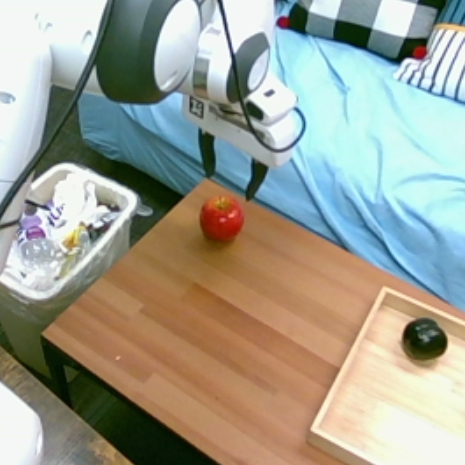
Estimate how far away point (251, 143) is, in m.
1.034
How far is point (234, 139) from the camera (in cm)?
106.1
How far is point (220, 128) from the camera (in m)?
1.075
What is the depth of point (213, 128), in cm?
108.8
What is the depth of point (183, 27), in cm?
49.6
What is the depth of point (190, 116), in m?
1.118
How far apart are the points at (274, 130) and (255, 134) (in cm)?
4.7
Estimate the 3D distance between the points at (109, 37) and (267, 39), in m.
0.468
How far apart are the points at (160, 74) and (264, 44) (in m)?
0.427
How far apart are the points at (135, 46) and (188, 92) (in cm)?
43.5
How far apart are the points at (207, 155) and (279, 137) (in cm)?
18.0
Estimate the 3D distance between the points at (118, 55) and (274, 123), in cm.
53.4
